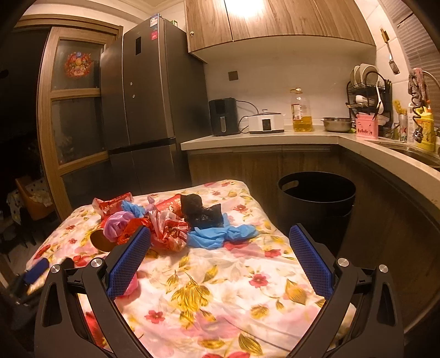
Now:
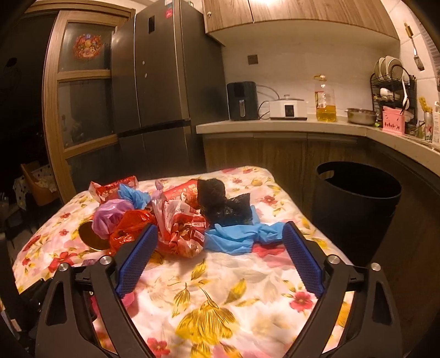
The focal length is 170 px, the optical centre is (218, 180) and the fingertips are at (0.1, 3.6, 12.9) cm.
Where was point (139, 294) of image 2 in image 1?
[141, 280]
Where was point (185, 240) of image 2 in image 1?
[173, 238]
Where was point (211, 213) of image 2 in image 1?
[192, 219]
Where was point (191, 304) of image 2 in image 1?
[179, 284]
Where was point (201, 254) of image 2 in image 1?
[185, 249]
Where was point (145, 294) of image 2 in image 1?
[146, 279]
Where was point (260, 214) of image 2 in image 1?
[232, 219]
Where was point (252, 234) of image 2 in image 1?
[223, 234]
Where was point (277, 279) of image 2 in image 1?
[241, 265]
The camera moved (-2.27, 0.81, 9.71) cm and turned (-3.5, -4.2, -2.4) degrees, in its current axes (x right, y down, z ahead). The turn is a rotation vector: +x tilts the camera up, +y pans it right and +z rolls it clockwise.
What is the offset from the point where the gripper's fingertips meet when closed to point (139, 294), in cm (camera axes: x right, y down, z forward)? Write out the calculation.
Match in image 1: (141, 280)
Lens distortion: too large to triangulate
Depth by eye: about 17.3 cm
Right of the camera: about -10.7 cm
Down from the camera: about 15.5 cm
Offset = (right, down, depth) - fingertips = (-10.7, 15.5, 17.3) - (0.1, 3.6, 12.9) = (-10.8, 11.9, 4.4) cm
Is that point where the fingertips would close? no
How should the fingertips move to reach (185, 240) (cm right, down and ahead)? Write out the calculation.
Match in image 1: (173, 238)
Lens distortion: too large to triangulate
Depth by eye: about 20.6 cm
Right of the camera: about -4.3 cm
Down from the camera: about 7.7 cm
Offset = (right, down, depth) - fingertips = (-4.3, 7.7, 20.6) - (0.1, 3.6, 12.9) = (-4.4, 4.1, 7.7) cm
Is that point where the fingertips would close? no
